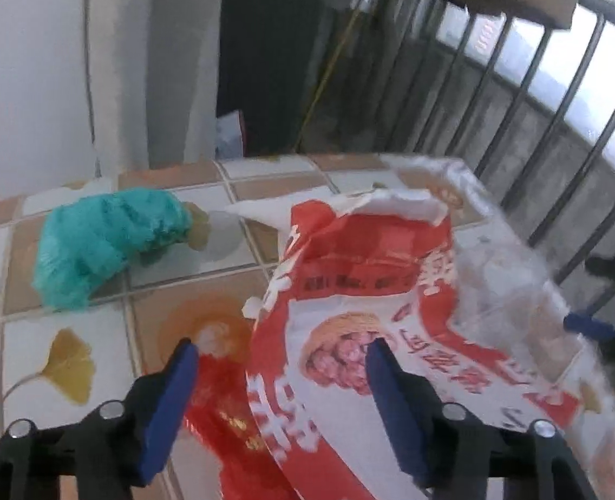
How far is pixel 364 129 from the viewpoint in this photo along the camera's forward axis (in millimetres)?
1399

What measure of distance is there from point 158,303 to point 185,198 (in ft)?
0.346

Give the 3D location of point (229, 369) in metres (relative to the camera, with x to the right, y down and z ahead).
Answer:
(-0.042, 0.066, 0.173)

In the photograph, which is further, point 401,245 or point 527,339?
point 527,339

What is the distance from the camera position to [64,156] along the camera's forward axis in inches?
22.25

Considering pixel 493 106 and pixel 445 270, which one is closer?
pixel 445 270

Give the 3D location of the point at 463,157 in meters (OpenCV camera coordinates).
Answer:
(0.582, -0.341, 1.108)

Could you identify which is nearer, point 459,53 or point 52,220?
point 52,220

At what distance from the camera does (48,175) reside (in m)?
0.573

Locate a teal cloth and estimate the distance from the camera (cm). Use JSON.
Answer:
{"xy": [105, 242], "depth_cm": 16.4}

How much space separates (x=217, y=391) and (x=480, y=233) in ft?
1.059

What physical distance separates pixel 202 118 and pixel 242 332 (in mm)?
583

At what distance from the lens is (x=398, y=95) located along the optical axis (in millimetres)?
1282

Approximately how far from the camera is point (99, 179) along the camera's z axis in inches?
10.25

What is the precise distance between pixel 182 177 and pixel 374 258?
0.635 feet

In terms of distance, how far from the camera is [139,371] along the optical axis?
16.3cm

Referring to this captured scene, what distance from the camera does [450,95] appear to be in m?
1.082

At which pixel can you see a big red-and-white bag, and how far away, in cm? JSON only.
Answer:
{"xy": [386, 313], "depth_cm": 20.6}

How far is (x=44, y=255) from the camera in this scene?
0.483 feet
